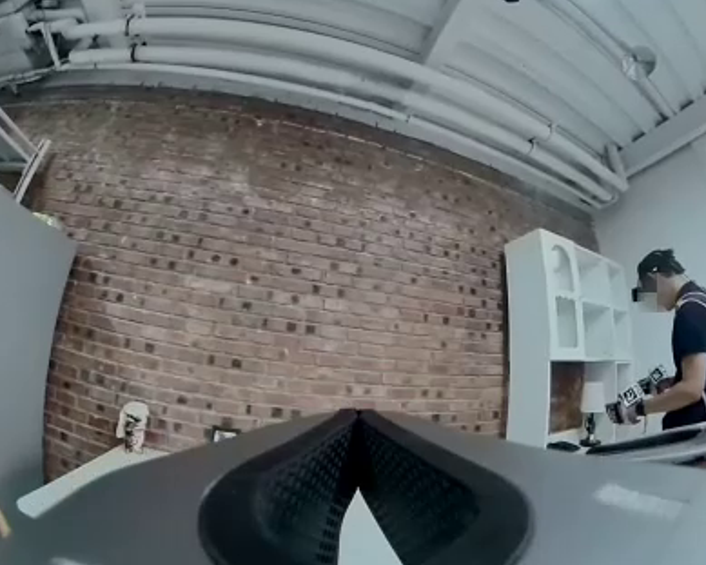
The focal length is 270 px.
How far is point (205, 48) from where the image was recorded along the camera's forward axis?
3.253 feet

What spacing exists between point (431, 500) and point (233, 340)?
3.536ft

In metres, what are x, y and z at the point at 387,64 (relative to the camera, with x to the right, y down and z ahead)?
(0.155, -0.976, 1.032)

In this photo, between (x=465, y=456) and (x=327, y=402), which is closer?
(x=465, y=456)

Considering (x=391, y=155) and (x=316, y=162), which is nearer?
(x=316, y=162)

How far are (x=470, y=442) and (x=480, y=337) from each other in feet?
4.57

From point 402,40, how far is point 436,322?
61.01 inches

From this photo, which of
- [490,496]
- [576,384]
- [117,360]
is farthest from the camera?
[576,384]

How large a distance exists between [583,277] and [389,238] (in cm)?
122.2

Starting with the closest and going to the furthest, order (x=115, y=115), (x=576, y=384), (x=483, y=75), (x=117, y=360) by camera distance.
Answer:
(x=117, y=360) → (x=115, y=115) → (x=483, y=75) → (x=576, y=384)

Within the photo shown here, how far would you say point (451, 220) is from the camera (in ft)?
4.72

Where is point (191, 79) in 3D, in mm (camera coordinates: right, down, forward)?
(-901, -1135, 1187)

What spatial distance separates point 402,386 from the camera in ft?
3.76

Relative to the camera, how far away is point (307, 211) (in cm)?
122.4

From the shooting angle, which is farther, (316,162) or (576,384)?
(576,384)

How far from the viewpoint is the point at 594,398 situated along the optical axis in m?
1.19

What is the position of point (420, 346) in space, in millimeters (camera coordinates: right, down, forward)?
(306, 290, 1215)

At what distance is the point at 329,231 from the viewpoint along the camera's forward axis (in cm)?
122.9

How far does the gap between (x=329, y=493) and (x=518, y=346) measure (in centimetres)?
143.4

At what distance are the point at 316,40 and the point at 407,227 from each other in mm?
969

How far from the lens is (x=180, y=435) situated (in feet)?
2.85

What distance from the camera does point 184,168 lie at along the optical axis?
1112mm

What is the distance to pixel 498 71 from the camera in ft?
4.15
